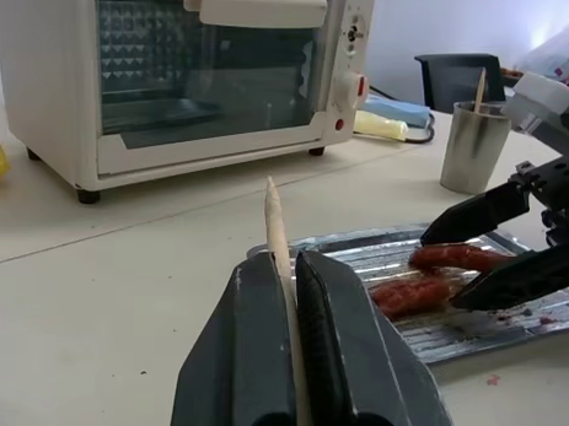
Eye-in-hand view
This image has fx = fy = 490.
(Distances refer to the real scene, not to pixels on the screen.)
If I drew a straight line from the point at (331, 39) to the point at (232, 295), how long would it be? Approximately 0.461 m
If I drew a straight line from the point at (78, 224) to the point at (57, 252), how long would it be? Approximately 0.045 m
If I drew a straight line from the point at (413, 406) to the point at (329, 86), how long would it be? Approximately 0.492 m
